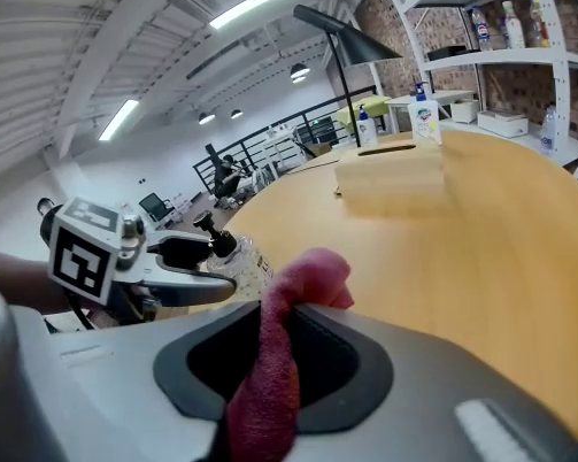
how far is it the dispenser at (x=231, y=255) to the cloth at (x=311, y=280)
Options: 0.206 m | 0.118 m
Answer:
0.118 m
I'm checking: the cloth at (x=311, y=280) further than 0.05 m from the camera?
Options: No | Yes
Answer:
Yes
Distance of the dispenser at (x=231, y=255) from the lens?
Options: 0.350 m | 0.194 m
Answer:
0.194 m
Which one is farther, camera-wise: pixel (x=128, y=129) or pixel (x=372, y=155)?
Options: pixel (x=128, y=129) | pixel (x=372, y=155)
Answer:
pixel (x=128, y=129)
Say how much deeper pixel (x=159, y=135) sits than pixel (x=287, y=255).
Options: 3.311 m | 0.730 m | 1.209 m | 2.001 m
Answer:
3.311 m
